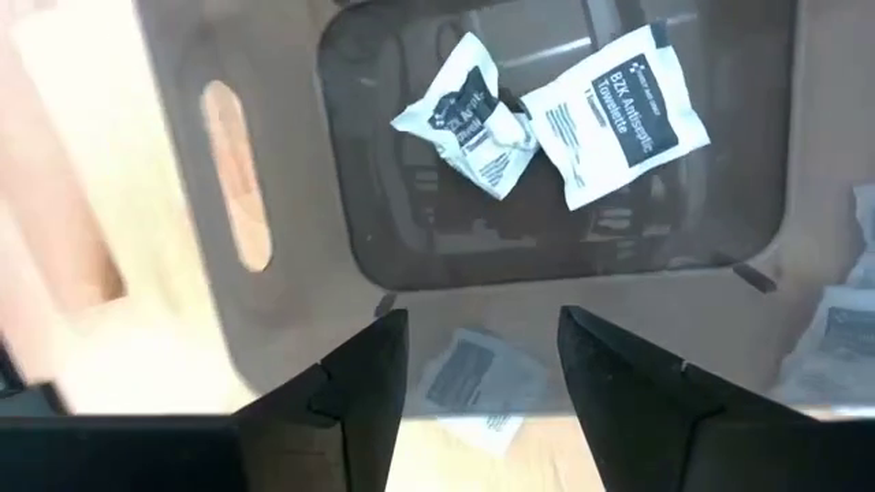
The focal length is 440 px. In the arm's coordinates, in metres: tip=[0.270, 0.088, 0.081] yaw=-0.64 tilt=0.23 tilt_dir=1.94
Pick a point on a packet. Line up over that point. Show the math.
Packet: at (618, 125)
Going straight down, the gripper lands at: (503, 247)
Offset right in the image ≈ 0.042 m
Offset up in the image ≈ 0.050 m
Image right, in the arm's axes = (cos(yaw), sin(yaw)) = (cos(-0.64), sin(-0.64)) = (0.802, -0.597)
Image up, in the arm's axes = (-sin(yaw), cos(yaw)) = (0.597, 0.802)
Move = offset right × image right + offset up × image up = 0.042 × (0.802, -0.597) + 0.050 × (0.597, 0.802) = (0.064, 0.015) m
Goal = tip + move = (0.270, 0.088) + (0.064, 0.015) = (0.334, 0.103) m
Distance to move = √(0.064² + 0.015²) = 0.066 m
Lined up to begin with (within 0.02 m)? 0.066 ≥ 0.02, so no
